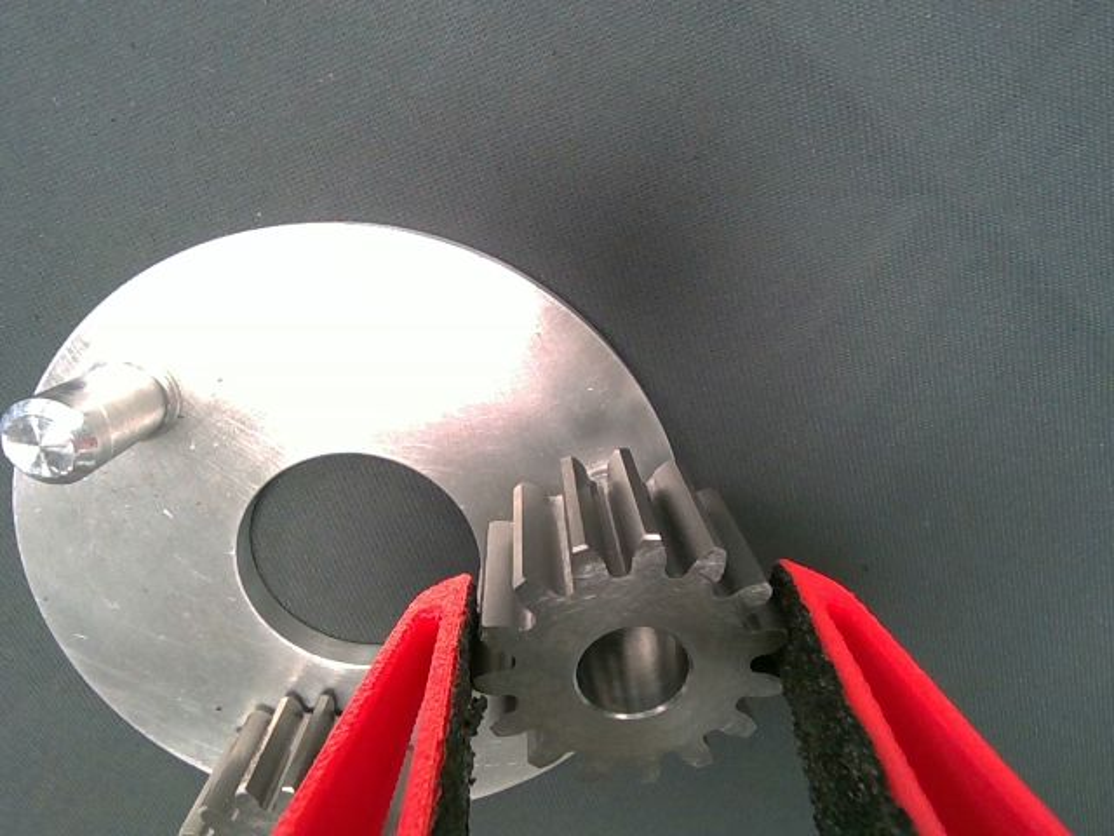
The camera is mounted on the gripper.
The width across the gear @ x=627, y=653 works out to 3.8 cm.
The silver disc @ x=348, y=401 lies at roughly 12.7 cm from the camera.
